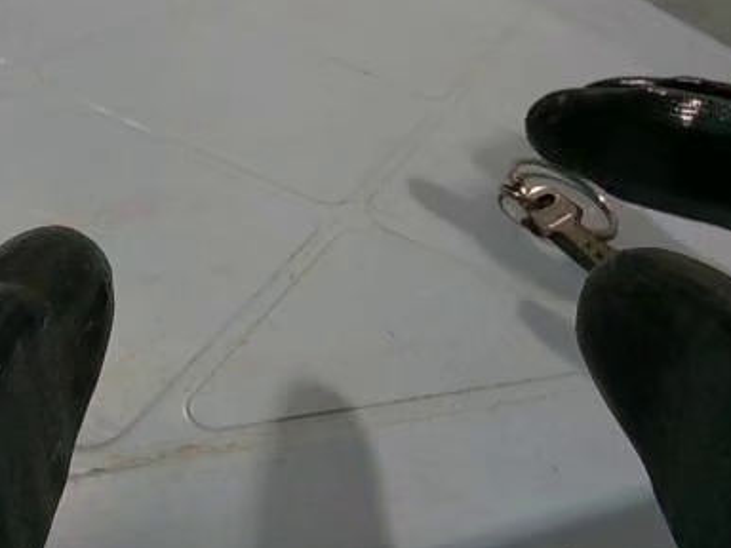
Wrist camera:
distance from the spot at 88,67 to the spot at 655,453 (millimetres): 205
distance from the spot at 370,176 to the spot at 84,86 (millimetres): 93
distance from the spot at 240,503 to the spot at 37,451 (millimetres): 63
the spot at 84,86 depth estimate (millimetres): 223
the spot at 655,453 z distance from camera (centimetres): 9.3
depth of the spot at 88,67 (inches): 9.2
